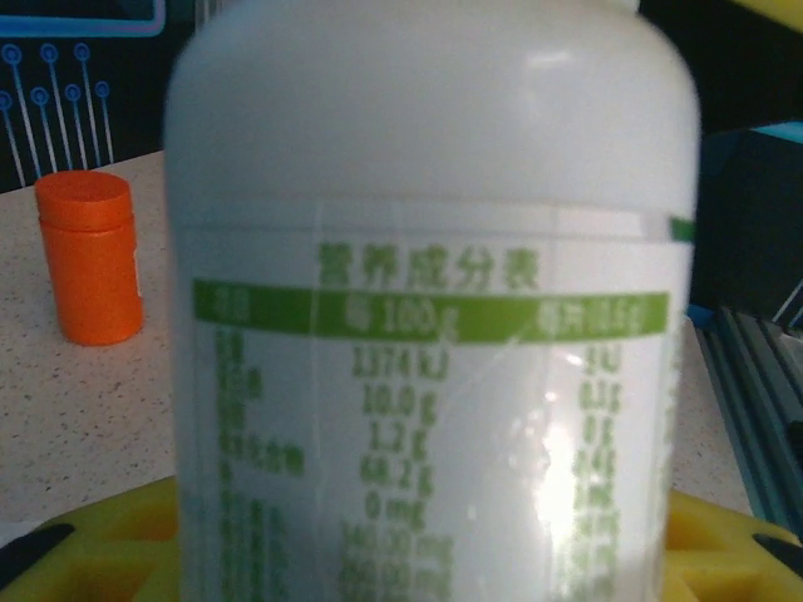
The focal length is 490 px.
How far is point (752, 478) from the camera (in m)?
0.380
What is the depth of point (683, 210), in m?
0.049
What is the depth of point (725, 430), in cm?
39.7
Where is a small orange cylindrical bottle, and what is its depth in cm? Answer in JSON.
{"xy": [84, 206], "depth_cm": 28.4}
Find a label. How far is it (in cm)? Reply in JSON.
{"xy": [433, 420], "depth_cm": 4.3}
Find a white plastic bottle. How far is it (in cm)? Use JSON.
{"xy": [430, 197], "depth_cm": 4.2}
